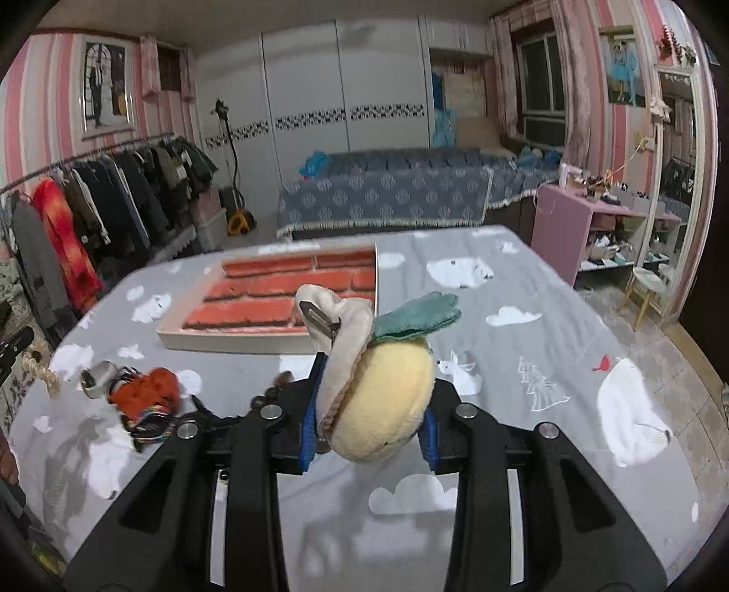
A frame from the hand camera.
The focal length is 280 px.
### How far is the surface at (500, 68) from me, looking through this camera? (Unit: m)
About 2.28 m

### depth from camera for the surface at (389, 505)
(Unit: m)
About 0.17 m

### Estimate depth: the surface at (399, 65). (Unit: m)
About 2.59 m

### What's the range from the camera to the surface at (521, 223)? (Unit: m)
About 1.68 m

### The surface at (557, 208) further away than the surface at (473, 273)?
Yes

